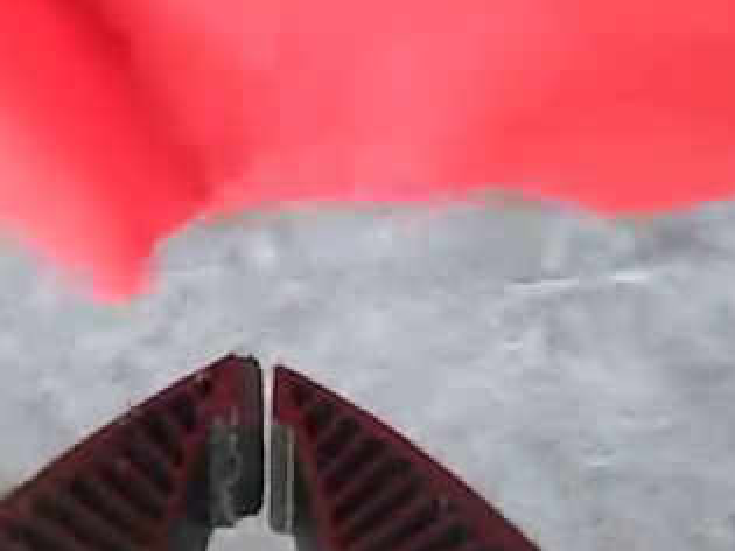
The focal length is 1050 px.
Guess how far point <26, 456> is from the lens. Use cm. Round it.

23 cm

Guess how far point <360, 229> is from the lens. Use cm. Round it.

18 cm

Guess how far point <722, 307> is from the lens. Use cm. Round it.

19 cm

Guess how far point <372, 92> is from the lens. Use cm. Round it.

17 cm

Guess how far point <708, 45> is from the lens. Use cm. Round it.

15 cm

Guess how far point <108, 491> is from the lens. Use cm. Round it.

11 cm

